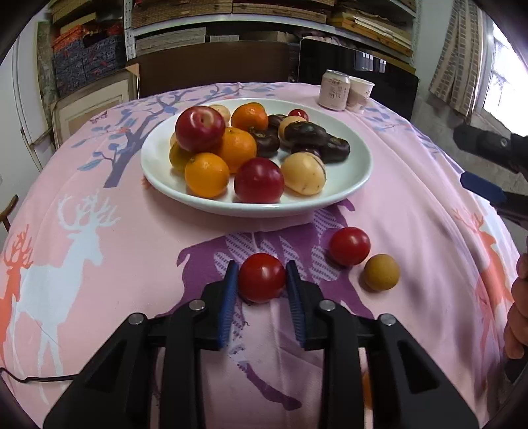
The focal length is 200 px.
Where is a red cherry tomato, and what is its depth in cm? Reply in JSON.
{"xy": [262, 277], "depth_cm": 11.2}
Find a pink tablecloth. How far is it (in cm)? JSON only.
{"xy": [131, 238], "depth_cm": 14.7}
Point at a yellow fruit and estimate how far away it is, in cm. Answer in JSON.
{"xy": [381, 272], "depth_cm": 11.8}
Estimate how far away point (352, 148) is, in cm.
21.8
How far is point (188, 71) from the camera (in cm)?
80.0
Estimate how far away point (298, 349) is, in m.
0.103
